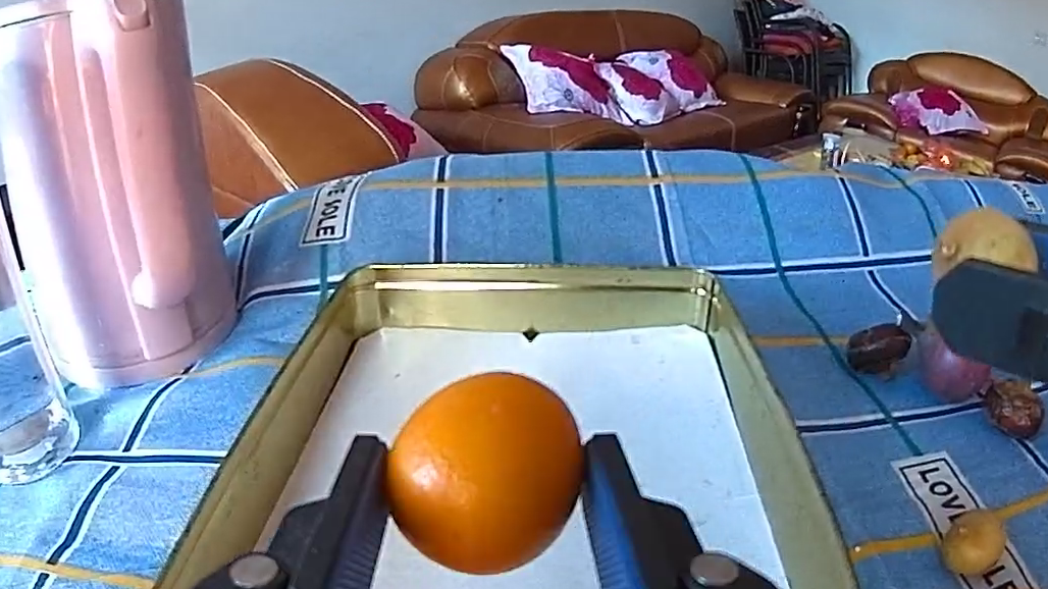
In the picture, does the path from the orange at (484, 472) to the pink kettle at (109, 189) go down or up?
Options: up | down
up
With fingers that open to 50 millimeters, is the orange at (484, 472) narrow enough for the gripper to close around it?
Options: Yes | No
Yes
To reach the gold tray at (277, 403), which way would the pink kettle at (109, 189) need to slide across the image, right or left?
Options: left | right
right
